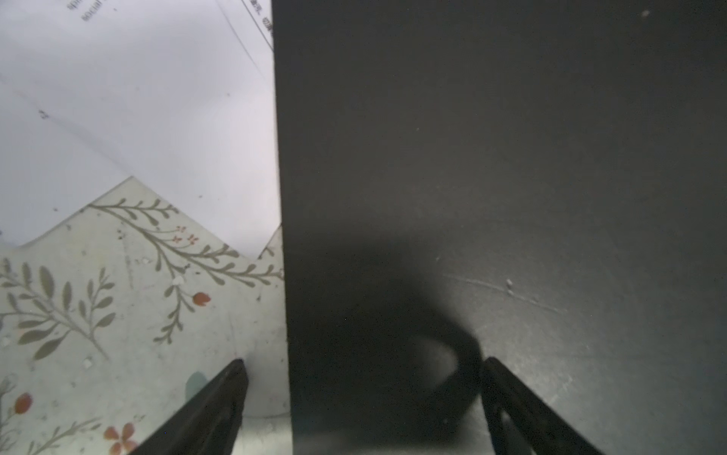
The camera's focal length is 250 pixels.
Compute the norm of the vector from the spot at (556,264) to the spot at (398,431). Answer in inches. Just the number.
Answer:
3.3
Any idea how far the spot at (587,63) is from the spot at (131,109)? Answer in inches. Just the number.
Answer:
7.0
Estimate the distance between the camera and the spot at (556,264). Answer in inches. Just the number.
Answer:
3.9
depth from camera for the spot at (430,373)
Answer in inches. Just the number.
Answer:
3.8
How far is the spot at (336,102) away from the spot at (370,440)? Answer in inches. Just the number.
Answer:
4.7
